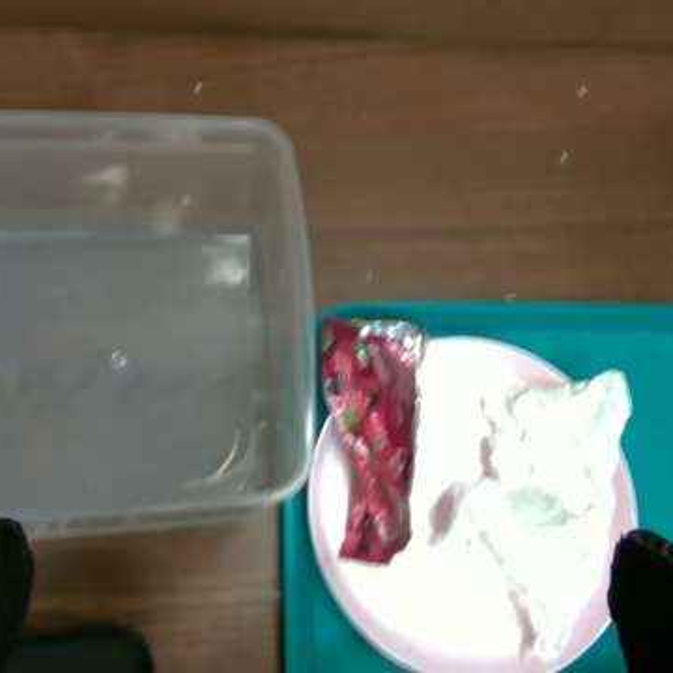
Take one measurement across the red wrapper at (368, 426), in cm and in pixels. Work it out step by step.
Real size ≈ 12.7 cm
Endpoints: (361, 559), (374, 322)
Apparent size = sqrt((374 - 361)^2 + (559 - 322)^2) = 237 px
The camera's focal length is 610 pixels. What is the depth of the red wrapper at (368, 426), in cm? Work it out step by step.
Depth = focal length * real size / apparent size = 610 * 12.7 / 237 = 32.7 cm
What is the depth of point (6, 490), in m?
0.324
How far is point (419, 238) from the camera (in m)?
0.411
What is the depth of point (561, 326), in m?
0.398
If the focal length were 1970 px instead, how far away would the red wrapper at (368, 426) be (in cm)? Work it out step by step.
Depth = focal length * real size / apparent size = 1970 * 12.7 / 237 = 105.6 cm
